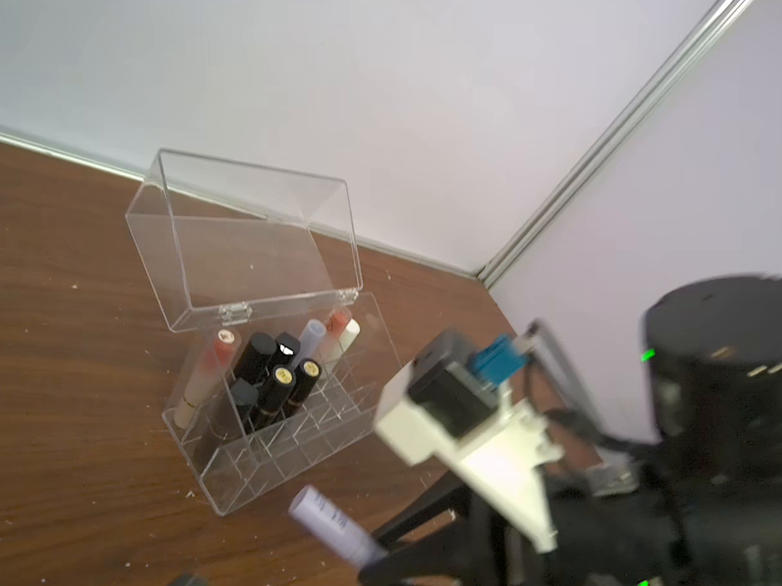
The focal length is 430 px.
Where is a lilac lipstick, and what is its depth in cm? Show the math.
Pixel: (335, 524)
Opposite edges: (296, 496), (374, 562)
Apparent size = sqrt((374 - 296)^2 + (562 - 496)^2) = 102 px
True size: about 5.6 cm
Distance from the camera = focal length * true size / apparent size = 430 * 5.6 / 102 = 23.6 cm
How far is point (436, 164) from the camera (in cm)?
68.9
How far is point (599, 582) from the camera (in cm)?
8.8
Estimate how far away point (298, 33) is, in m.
0.481
